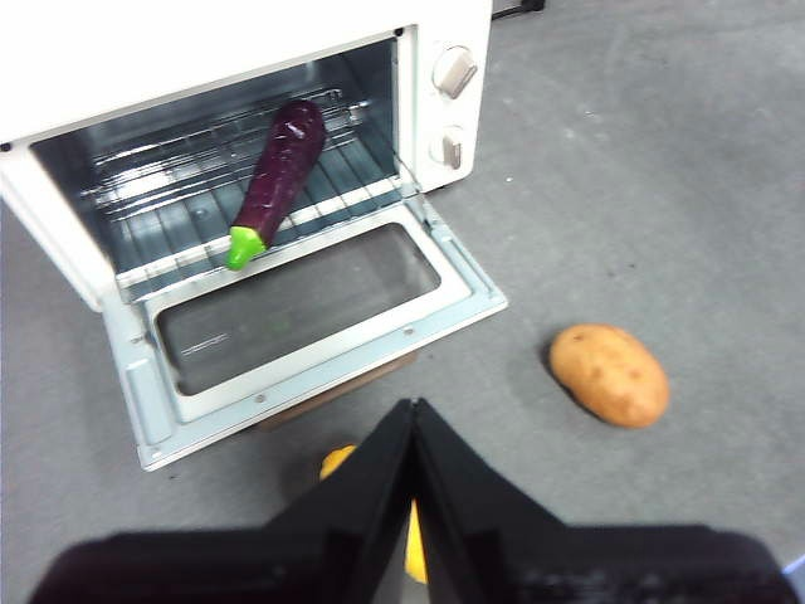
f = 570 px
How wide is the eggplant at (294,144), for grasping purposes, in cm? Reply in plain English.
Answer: The eggplant at (294,144) has a width of 3.7 cm.
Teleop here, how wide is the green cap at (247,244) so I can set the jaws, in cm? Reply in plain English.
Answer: The green cap at (247,244) is roughly 2.5 cm across.
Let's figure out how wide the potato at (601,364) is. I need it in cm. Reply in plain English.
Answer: The breadth of the potato at (601,364) is about 6.4 cm.
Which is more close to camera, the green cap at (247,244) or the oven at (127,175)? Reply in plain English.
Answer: For the green cap at (247,244) versus the oven at (127,175), closer to the camera is the green cap.
